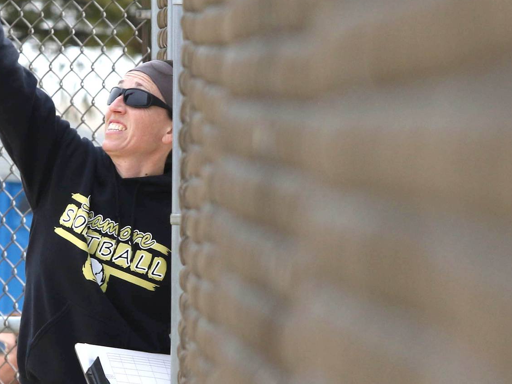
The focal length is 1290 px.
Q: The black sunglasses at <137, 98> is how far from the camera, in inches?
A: It's 107.1 inches away.
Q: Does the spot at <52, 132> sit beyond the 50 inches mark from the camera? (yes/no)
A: yes
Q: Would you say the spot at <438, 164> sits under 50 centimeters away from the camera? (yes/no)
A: no
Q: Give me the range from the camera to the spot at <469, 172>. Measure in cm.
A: It's about 116.3 centimeters away.
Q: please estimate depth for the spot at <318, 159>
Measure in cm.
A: Approximately 126.5 centimeters.
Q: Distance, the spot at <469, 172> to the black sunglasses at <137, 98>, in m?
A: About 1.609 meters apart.
